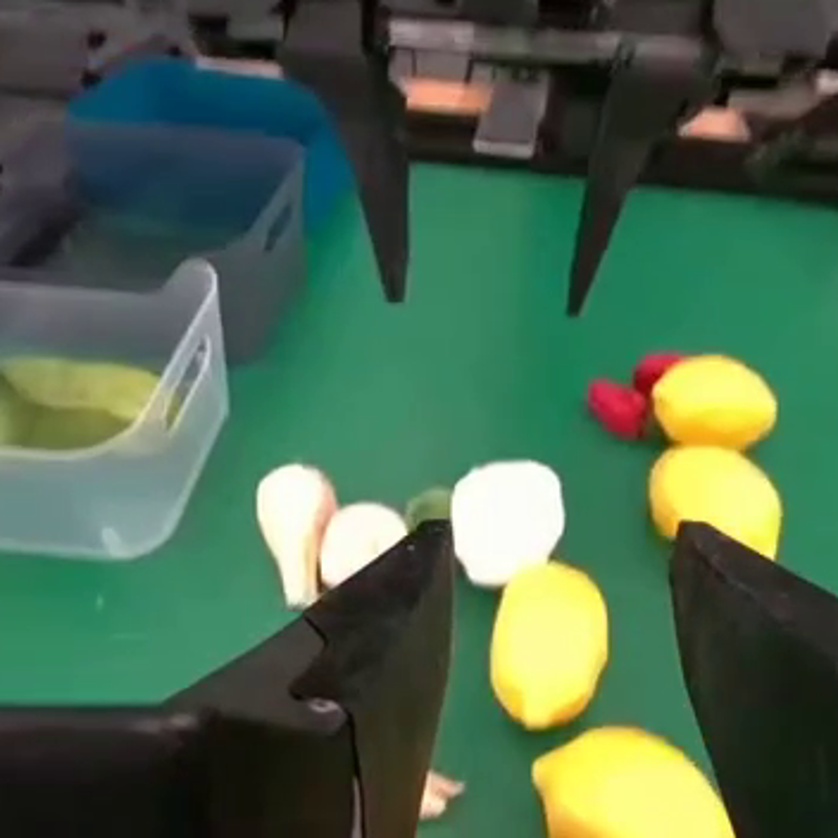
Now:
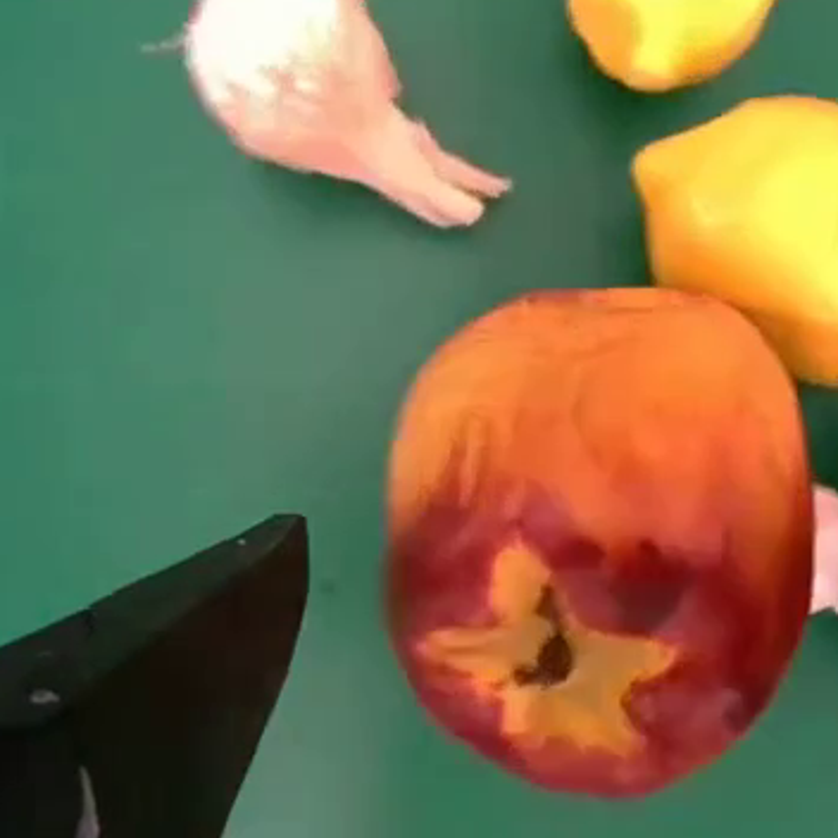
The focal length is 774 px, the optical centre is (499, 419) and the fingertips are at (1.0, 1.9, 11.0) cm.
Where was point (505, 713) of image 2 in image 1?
out of view
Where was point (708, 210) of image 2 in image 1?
[573, 804]
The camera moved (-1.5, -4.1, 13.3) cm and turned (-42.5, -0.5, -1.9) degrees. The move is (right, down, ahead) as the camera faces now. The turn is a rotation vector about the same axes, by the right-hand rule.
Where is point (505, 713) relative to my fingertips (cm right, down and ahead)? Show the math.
Match in image 1: out of view, so can't triangulate
Estimated depth ≈ 9.6 cm
Right of the camera = (x - centre x) · depth / focal length = (505 - 499) · 9.6 / 774 = 0.1 cm
Down from the camera = (y - centre y) · depth / focal length = (713 - 419) · 9.6 / 774 = 3.6 cm
Offset = (right, down, depth) - fingertips = (0.1, 3.6, 9.6) - (1.0, 1.9, 11.0) = (-0.9, 1.7, -1.4) cm
Between the fingers? maybe
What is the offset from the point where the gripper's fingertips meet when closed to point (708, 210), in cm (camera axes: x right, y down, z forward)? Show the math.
Match in image 1: (573, 804)
Lens distortion: small
With the camera's turn undone = (573, 804) rotated by (42.5, 0.5, 1.9) degrees = (572, 199)
Shift in x = 572 - 708 = -136 px
Pixels from centre = 572 - 499 = 73 px
Depth = (focal length · move right - pixels from centre · move ahead) / shift = (774 · (-1.5) - 73 · 13.3) / (-136) = (-1161 - 970.9) / (-136) = -2131.9 / (-136) = 15.7 cm
Right of the camera = (x - centre x) · depth / focal length = (708 - 499) · 15.7 / 774 = 4.2 cm
Down from the camera = (y - centre y) · depth / focal length = (210 - 419) · 15.7 / 774 = -4.2 cm
Offset = (right, down, depth) - fingertips = (4.2, -4.2, 15.7) - (1.0, 1.9, 11.0) = (3.2, -6.1, 4.7) cm
Between the fingers? no
